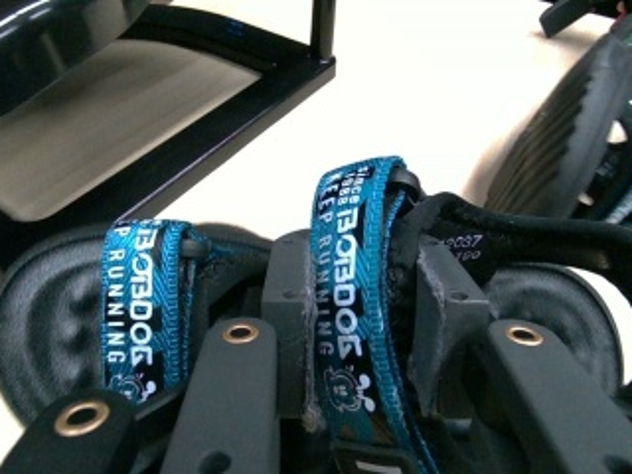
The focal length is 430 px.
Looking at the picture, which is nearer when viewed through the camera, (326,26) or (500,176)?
(500,176)

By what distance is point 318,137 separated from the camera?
0.898ft

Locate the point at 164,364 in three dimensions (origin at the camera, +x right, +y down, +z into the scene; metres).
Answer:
(-0.030, 0.025, 0.086)

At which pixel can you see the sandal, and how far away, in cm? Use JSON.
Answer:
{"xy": [581, 115], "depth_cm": 16.5}

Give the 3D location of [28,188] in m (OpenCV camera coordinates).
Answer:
(-0.155, -0.026, 0.231)

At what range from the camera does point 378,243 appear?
0.091 meters

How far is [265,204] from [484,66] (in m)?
0.240

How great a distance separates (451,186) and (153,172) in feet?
0.546

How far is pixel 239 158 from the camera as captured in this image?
0.256m

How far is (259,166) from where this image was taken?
252mm

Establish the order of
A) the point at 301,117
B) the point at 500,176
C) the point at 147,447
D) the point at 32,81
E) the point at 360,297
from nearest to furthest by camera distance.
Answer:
the point at 147,447 < the point at 360,297 < the point at 32,81 < the point at 500,176 < the point at 301,117

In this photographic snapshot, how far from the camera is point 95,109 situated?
0.920 feet

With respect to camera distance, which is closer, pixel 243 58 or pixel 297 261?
pixel 297 261

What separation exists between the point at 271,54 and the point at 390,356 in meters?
0.285

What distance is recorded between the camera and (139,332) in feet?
0.281

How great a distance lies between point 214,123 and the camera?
0.842 ft

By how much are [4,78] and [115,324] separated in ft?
0.285

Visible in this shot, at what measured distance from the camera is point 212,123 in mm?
257
